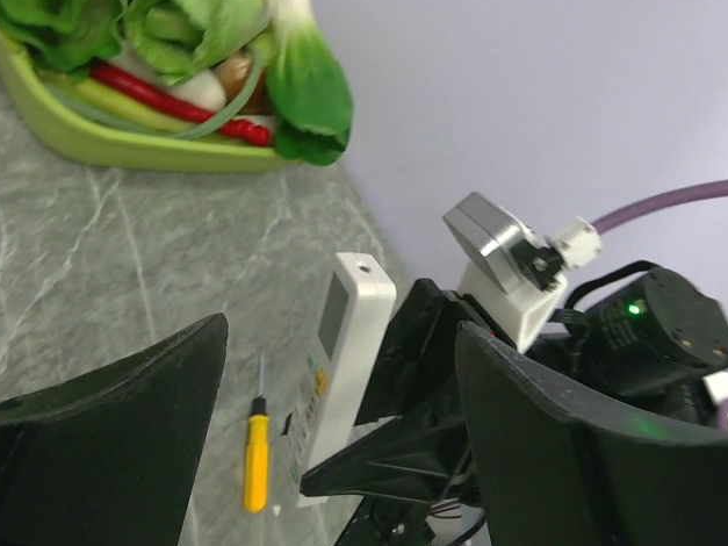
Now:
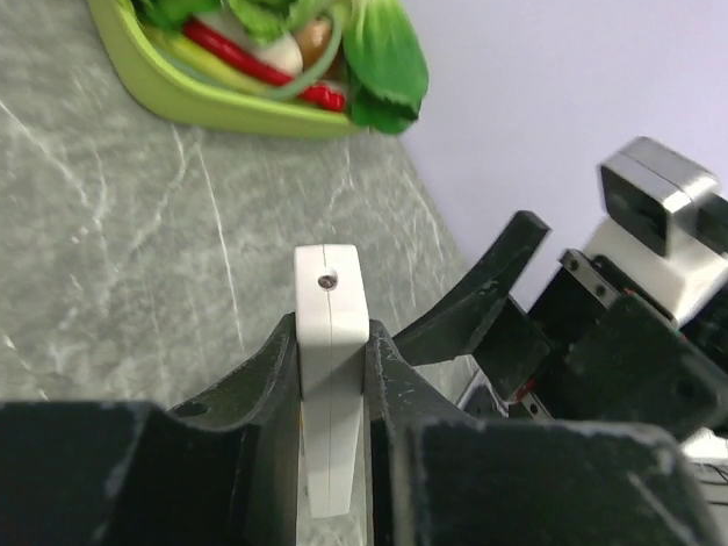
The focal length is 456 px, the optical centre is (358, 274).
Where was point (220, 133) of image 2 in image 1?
[141, 172]
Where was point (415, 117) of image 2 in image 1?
[342, 148]
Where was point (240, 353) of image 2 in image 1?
hidden
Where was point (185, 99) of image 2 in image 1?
[91, 143]
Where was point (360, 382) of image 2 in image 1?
moved
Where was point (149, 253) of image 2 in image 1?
[56, 302]
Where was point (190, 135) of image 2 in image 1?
[108, 176]
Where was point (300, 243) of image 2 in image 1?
[230, 279]
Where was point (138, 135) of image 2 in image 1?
[47, 180]
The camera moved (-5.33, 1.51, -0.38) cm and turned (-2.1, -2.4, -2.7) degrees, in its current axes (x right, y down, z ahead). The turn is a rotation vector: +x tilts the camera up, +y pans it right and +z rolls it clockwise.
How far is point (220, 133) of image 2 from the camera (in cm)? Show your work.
In image 1: (141, 172)
Lens distortion: small
Corrected for the turn = (141, 172) rotated by (2.1, 2.4, 2.7) degrees = (167, 147)
Disparity in x = 167 - 220 = -53 px
Pixels from centre = 167 - 358 = -191 px
Depth = (focal length * move right - pixels from centre * move ahead) / disparity = (456 * (-5.33) - (-191) * (-0.38)) / (-53) = (-2430.48 - 72.58) / (-53) = -2503.06 / (-53) = 47.2 cm
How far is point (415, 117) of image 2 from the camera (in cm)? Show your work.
In image 1: (342, 148)
Lens distortion: small
Corrected for the turn = (342, 148) rotated by (2.1, 2.4, 2.7) degrees = (367, 130)
Disparity in x = 367 - 415 = -48 px
Pixels from centre = 367 - 358 = 9 px
Depth = (focal length * move right - pixels from centre * move ahead) / disparity = (456 * (-5.33) - 9 * (-0.38)) / (-48) = (-2430.48 - (-3.42)) / (-48) = -2427.06 / (-48) = 50.6 cm
